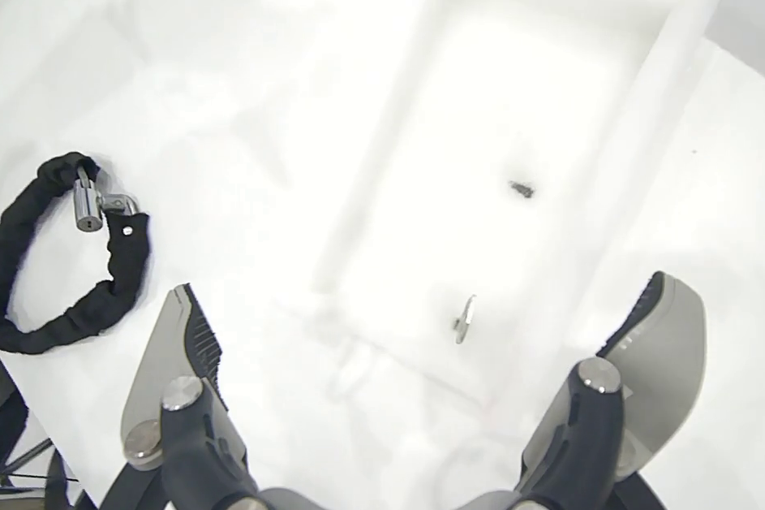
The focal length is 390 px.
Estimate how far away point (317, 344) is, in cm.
28.7
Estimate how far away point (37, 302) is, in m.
0.38
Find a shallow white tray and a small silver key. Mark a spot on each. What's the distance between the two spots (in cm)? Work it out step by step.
Shallow white tray: at (678, 23), depth ~ 18.3 cm
Small silver key: at (466, 318), depth ~ 24.0 cm
Offset across the image ~ 18.4 cm
Depth offset = 24.0 - 18.3 = 5.7 cm
Distance = sqrt(offset across the image**2 + depth offset**2) = sqrt(18.4**2 + 5.7**2) = 19.3 cm
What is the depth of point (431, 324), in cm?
25.1
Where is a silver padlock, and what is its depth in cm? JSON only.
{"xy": [88, 209], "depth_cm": 30.5}
